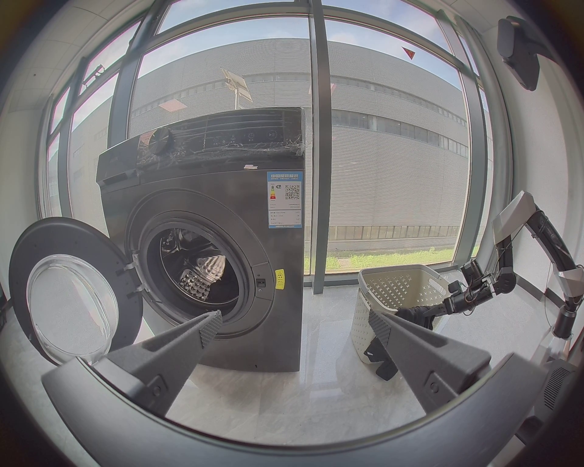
Work out whether the surface at (335, 375) or the surface at (276, 140) is the more distant one.
Answer: Of the pair the surface at (335, 375) and the surface at (276, 140), the one farther out is the surface at (335, 375).
At what distance from the camera does the surface at (193, 312) appear? No need to be exact.
Answer: The camera sees the surface at (193, 312) at a depth of 423 mm.
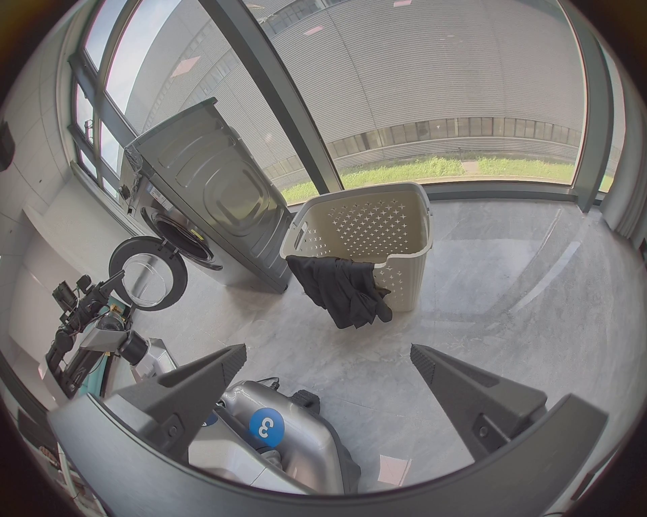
Work out whether the surface at (241, 279) or the surface at (479, 324) is the more distant one.
Answer: Of the pair the surface at (241, 279) and the surface at (479, 324), the one farther out is the surface at (241, 279).
At what distance from the camera does the surface at (169, 230) appear? No need to be exact.
Answer: The camera sees the surface at (169, 230) at a depth of 697 mm.
